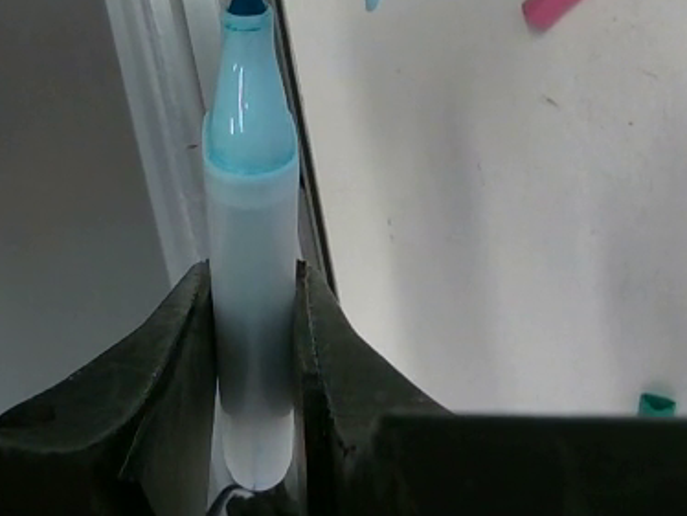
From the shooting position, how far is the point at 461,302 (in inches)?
13.04

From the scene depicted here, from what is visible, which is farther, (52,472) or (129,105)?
(129,105)

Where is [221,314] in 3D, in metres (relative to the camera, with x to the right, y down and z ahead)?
(-0.021, 0.010, 0.124)

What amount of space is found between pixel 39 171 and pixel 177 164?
0.113 m

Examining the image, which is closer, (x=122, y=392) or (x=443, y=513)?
(x=443, y=513)

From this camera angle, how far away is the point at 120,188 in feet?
1.326

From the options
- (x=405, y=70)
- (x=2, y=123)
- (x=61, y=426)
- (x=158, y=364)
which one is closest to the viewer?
(x=61, y=426)

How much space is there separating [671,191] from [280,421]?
199mm

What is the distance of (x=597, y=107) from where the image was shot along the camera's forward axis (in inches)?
10.89

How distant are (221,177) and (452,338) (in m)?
0.252

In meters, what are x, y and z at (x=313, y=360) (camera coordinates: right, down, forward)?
(-0.004, 0.013, 0.096)

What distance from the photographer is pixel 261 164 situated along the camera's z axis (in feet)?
0.328

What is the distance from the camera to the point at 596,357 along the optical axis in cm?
31.2

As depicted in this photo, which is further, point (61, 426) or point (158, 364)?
point (158, 364)

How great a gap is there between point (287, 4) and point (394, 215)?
0.107 m

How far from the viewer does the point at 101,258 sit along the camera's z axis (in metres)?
0.431

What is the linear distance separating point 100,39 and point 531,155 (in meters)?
0.234

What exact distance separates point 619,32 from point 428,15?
7.3cm

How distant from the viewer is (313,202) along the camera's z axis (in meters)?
0.354

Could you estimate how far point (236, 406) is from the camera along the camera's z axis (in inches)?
5.30

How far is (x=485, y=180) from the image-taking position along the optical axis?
1.005 feet

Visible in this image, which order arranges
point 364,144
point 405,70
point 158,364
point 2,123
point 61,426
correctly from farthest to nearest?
point 2,123 > point 364,144 > point 405,70 > point 158,364 > point 61,426

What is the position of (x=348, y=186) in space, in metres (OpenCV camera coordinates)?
(0.002, -0.034, 0.336)
